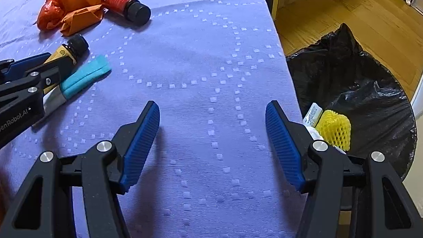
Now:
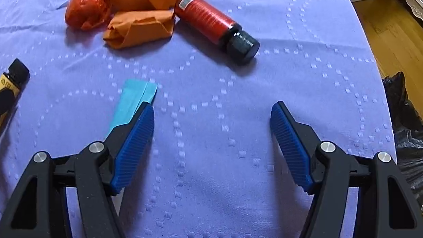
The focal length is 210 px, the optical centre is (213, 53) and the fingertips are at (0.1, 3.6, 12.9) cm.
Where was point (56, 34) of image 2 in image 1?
[33, 38]
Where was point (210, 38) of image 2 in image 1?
[120, 13]
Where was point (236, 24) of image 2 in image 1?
out of view
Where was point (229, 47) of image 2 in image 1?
[128, 14]
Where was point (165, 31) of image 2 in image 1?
[96, 17]
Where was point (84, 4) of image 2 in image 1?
[47, 11]
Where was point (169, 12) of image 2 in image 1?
[99, 5]
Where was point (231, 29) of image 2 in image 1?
[129, 2]
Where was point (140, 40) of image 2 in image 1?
[81, 26]
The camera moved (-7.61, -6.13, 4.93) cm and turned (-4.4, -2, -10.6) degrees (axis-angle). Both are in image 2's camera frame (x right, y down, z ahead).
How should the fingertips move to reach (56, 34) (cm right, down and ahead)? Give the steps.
Same point in image 1: (33, 38)
Lens distortion: too large to triangulate
Depth by eye ≈ 16.3 cm
Right of the camera ≈ -15.3 cm
Down from the camera ≈ -1.8 cm
Offset = (right, down, depth) − fingertips = (-15.3, -1.8, 16.3) − (0.1, 3.6, 12.9) = (-15.4, -5.4, 3.4) cm
Between the fingers? no
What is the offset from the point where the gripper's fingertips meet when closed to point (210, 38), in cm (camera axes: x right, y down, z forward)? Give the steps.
Same point in image 1: (120, 13)
Lens distortion: too large to triangulate
Depth by eye ≈ 14.4 cm
Right of the camera = (x − centre x) × depth ÷ focal length = (210 − 213) × 14.4 ÷ 210 = -0.2 cm
Down from the camera = (y − centre y) × depth ÷ focal length = (38 − 53) × 14.4 ÷ 210 = -1.0 cm
Offset = (right, down, depth) − fingertips = (-0.2, -1.0, 14.4) − (0.1, 3.6, 12.9) = (-0.3, -4.6, 1.5) cm
Between the fingers? no
